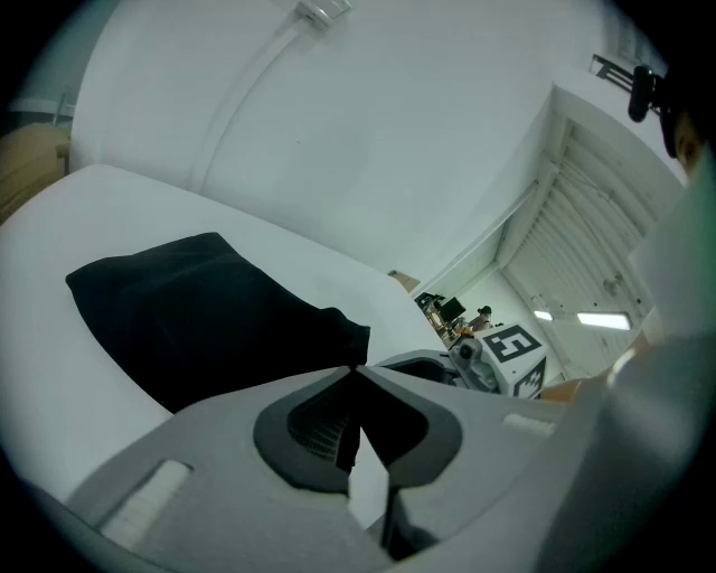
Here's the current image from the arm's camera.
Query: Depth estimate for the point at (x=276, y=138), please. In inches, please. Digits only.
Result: 12.3
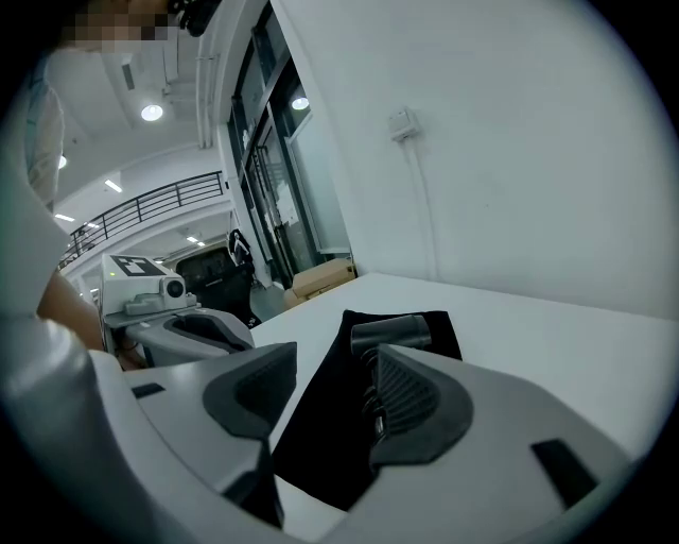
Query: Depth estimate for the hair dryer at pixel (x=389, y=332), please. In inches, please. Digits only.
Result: 9.0
